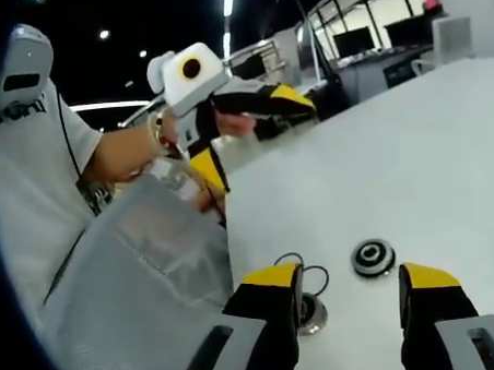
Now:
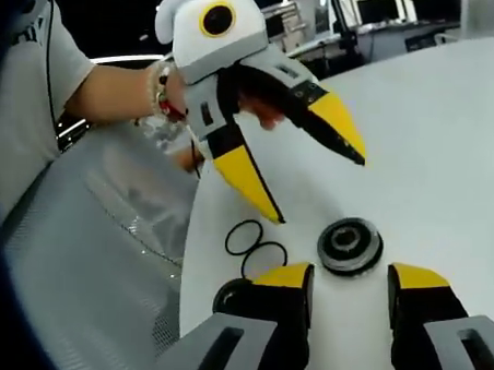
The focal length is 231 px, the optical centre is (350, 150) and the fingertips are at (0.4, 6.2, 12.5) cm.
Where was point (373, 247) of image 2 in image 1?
[390, 255]
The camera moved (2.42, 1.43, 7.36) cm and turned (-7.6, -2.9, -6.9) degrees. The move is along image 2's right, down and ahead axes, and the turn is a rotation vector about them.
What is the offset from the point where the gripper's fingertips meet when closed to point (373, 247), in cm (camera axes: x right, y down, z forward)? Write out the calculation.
Same point in image 1: (390, 255)
Lens distortion: too large to triangulate
Depth ≈ 13.3 cm
Right of the camera ≈ 1.4 cm
Down from the camera ≈ 6.0 cm
Offset = (right, down, depth) − fingertips = (1.4, 6.0, 13.3) − (0.4, 6.2, 12.5) = (1.0, -0.2, 0.8) cm
Between the fingers? maybe
